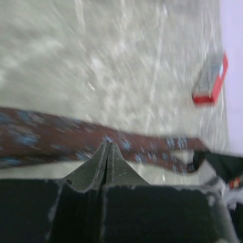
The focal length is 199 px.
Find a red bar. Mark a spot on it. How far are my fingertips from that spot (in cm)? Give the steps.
Where the fingertips would meet: pixel (109, 146), depth: about 14.9 cm
Red bar: pixel (210, 81), depth: about 51.2 cm
Ahead = object depth - fingertip depth = 51.2 - 14.9 = 36.3 cm
Right of the fingertips: about 24.7 cm
Down from the fingertips: about -12.4 cm
Total distance = sqrt(ahead^2 + right^2 + down^2) = sqrt(36.3^2 + 24.7^2 + (-12.4)^2) = 45.6 cm
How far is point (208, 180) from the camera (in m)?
0.576
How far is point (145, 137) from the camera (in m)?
0.352
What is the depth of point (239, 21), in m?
0.689
